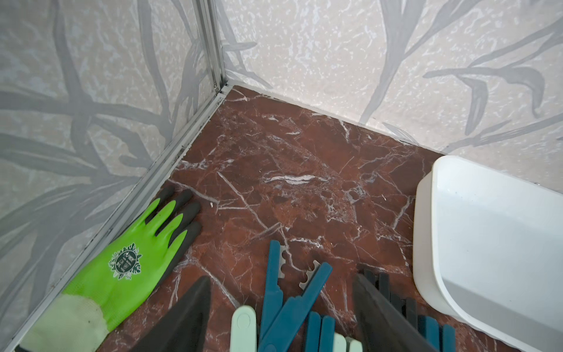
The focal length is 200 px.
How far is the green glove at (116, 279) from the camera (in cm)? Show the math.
Real span ~ 9.1 cm
Endpoints: (95, 258), (140, 304)
Span in pixels = sqrt((140 - 95)**2 + (304 - 258)**2) = 64 px
Depth = focal length * real span / span in pixels = 200 * 9.1 / 64 = 28.4 cm
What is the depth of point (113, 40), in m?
0.28
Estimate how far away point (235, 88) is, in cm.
49.1
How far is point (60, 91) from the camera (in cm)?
24.7
